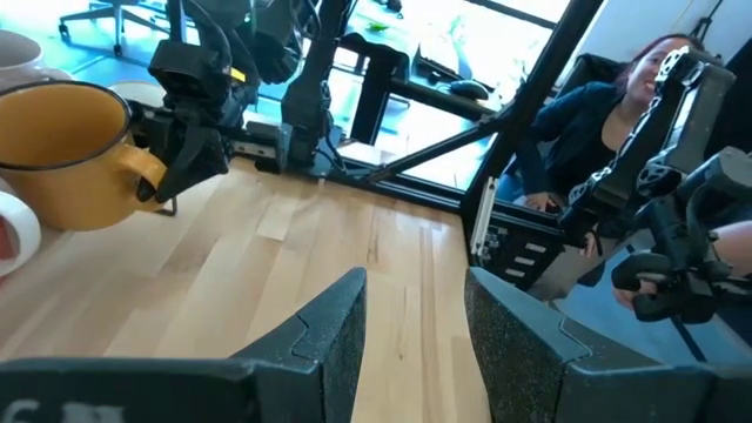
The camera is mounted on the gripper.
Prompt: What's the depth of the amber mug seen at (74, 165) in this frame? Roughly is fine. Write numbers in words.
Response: Twelve inches.

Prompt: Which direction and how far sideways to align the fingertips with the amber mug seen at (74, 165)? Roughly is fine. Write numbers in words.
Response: Left ten inches.

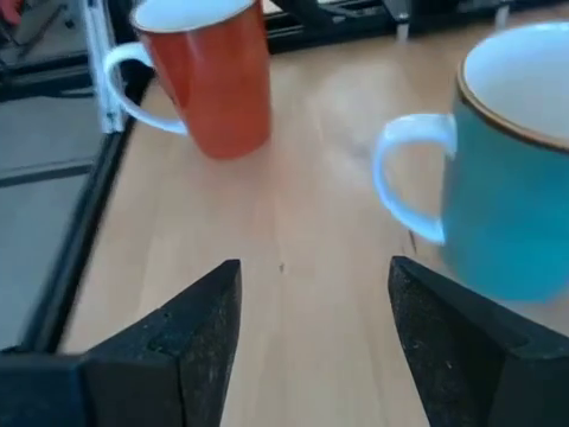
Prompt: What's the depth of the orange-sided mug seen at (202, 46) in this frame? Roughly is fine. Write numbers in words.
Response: Ten inches.

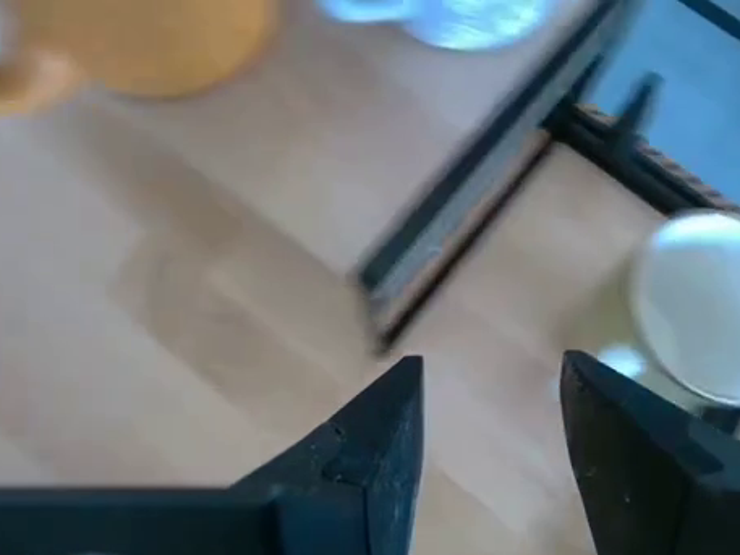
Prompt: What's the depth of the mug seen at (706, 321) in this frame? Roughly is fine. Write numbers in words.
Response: Nine inches.

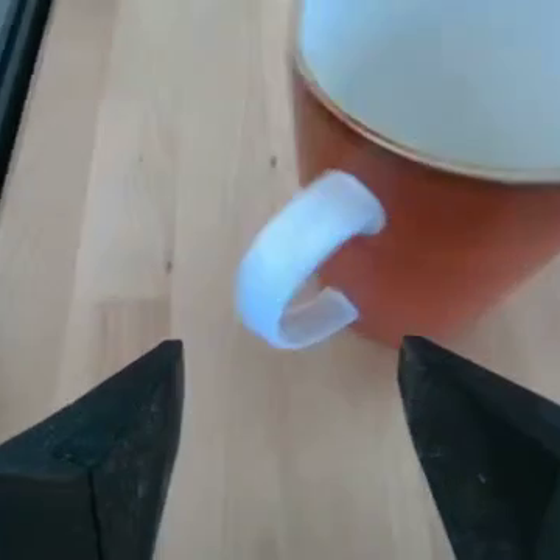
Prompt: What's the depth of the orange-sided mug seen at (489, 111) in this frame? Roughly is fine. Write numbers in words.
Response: Four inches.

